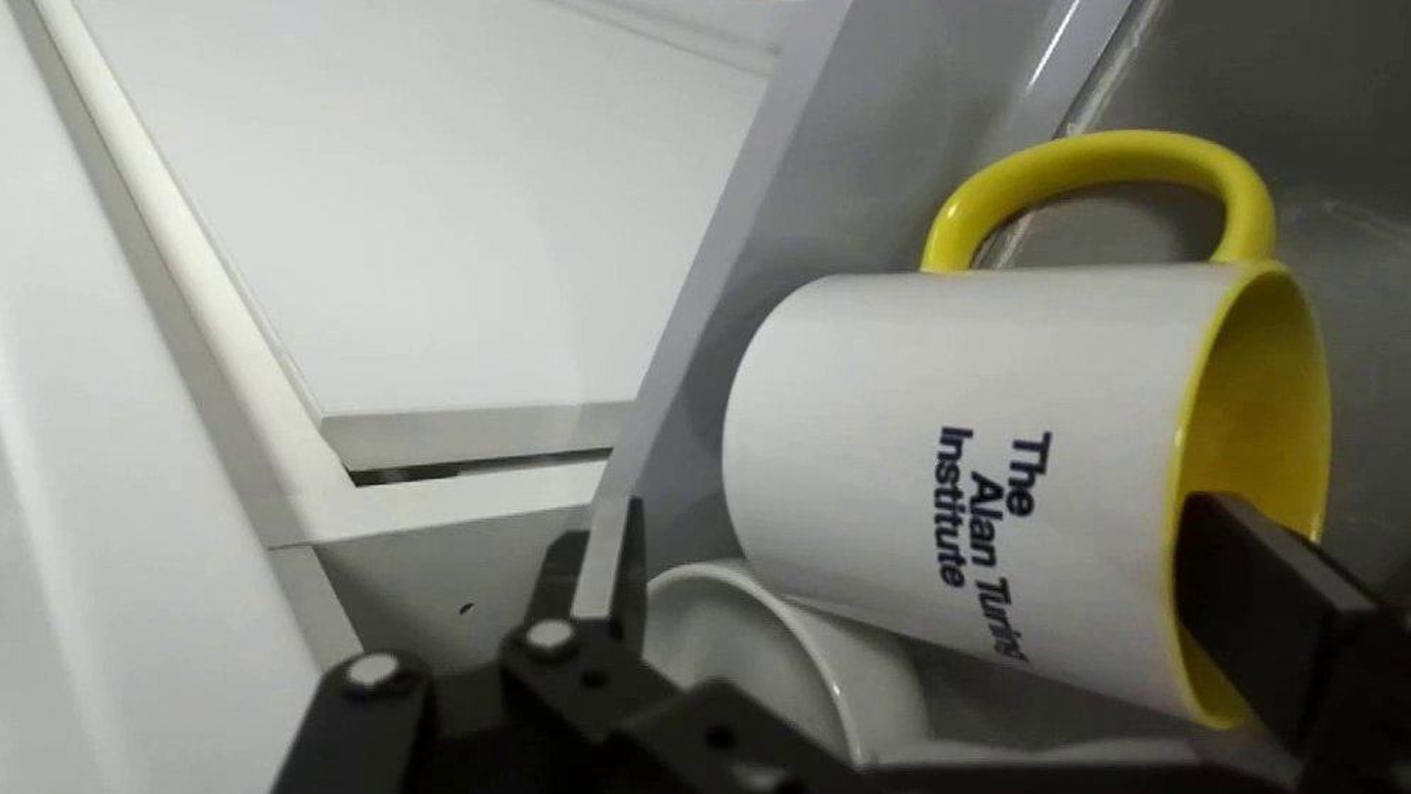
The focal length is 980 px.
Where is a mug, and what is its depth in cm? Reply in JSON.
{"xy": [985, 419], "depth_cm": 16.8}
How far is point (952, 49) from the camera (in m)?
0.218
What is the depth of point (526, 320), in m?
0.327
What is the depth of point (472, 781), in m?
0.108
